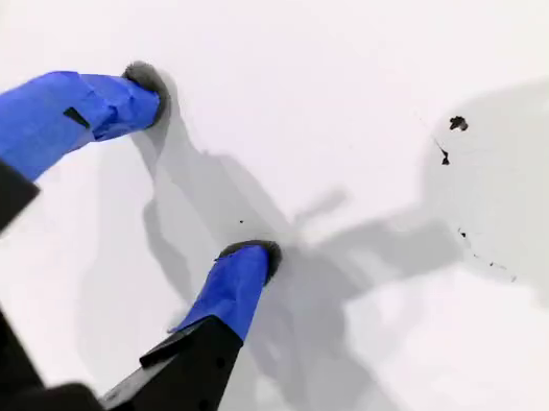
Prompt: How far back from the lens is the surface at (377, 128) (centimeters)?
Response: 11.1

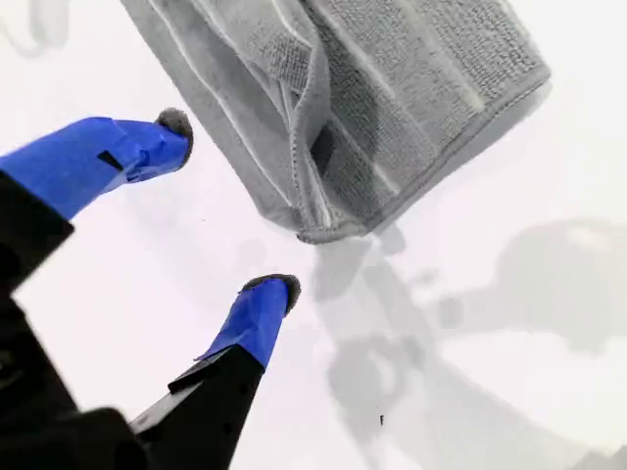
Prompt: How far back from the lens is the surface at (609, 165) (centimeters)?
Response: 16.1

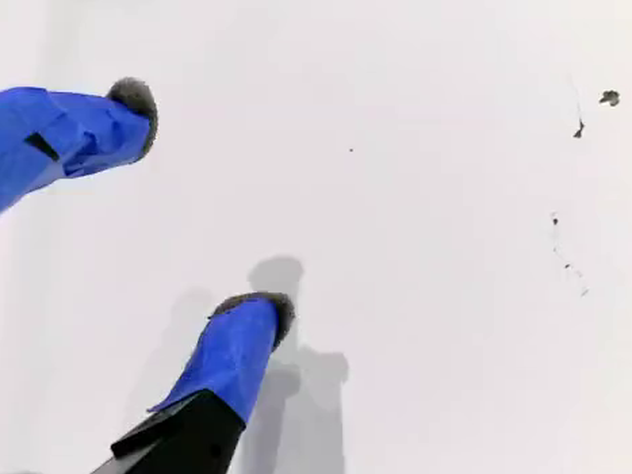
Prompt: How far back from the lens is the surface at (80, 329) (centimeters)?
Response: 21.8

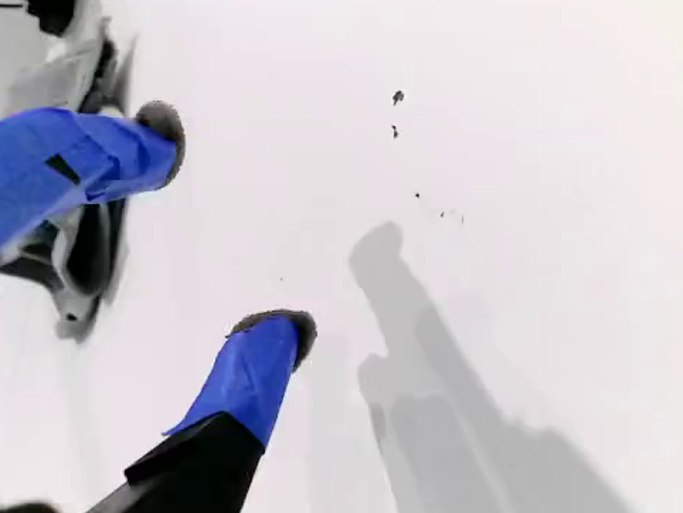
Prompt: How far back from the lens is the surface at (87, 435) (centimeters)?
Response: 30.8

